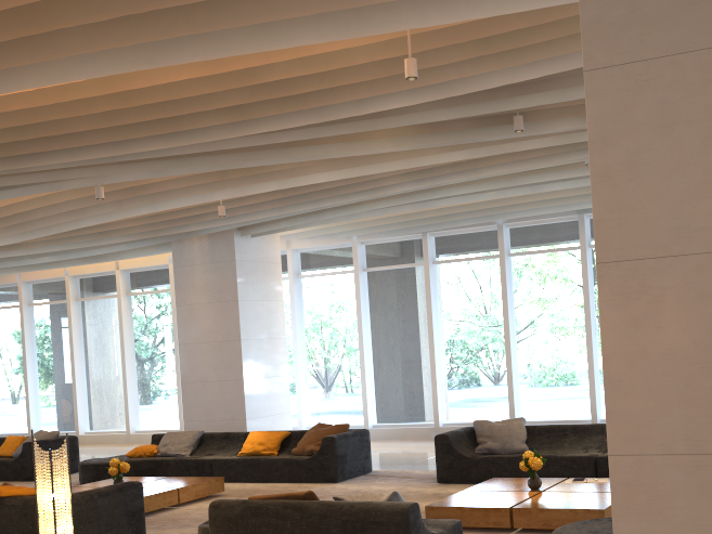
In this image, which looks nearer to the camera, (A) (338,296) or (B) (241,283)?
(B) (241,283)

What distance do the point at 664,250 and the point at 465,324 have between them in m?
13.3

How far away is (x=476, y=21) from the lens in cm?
684

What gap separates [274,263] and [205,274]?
1228 millimetres

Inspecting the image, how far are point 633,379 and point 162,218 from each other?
12.0 meters

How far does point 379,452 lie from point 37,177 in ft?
22.9

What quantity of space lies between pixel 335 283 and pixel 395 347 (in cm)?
166

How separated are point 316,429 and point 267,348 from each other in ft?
11.7

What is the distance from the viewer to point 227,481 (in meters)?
12.3

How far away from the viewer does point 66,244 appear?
624 inches

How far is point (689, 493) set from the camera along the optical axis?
2894 mm

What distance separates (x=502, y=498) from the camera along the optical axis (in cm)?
827

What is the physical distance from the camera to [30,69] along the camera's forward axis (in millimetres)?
6686

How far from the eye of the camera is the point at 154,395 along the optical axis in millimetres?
19498

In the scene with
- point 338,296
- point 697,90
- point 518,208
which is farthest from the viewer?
point 338,296

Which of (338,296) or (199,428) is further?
(338,296)

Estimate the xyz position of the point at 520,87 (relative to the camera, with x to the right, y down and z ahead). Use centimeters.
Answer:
(133, -144, 780)

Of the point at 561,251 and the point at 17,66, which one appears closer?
the point at 17,66

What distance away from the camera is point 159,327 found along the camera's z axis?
19.5 m

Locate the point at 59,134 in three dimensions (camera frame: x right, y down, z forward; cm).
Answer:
(-263, -116, 892)

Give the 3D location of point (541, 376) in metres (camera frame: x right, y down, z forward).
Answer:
(3.02, 1.78, 15.43)

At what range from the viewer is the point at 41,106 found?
860cm

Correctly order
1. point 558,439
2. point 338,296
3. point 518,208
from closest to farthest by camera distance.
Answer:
point 558,439 < point 518,208 < point 338,296
